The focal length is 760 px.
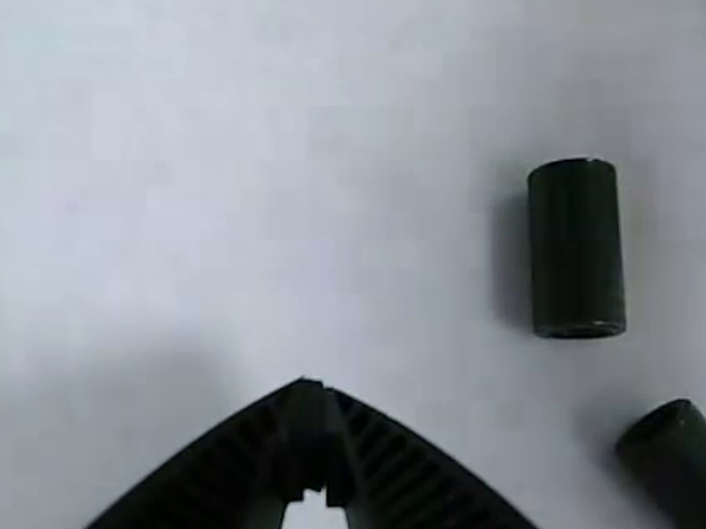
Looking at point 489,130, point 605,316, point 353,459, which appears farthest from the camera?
point 489,130

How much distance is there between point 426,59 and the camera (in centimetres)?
17.4

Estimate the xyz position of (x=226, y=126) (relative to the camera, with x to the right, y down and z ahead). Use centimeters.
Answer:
(-2.7, -3.0, 16.6)

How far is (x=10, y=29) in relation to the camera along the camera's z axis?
0.167m

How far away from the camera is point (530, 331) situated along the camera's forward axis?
15.9 centimetres

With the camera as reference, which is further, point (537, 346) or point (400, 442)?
point (537, 346)

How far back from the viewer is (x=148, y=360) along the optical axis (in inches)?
5.92

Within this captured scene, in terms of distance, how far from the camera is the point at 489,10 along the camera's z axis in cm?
18.0

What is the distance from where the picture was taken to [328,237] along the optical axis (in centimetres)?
16.1

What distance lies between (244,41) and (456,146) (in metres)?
0.053

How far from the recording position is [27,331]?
0.150 meters

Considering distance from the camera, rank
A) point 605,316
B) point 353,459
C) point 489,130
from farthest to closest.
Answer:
point 489,130
point 605,316
point 353,459

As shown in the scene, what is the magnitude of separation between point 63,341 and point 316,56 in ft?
0.269

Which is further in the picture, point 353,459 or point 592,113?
point 592,113

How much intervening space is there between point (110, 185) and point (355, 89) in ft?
0.187

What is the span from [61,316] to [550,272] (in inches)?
3.84

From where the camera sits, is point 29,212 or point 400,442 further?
point 29,212

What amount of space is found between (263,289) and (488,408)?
0.172ft

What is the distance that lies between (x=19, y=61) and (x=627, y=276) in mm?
139

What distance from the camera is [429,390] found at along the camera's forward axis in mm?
154

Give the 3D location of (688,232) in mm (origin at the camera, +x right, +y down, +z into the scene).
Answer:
(75, -7, 169)

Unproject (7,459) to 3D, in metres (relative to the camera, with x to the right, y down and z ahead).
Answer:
(-0.065, 0.037, 0.143)

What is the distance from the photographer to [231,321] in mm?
154
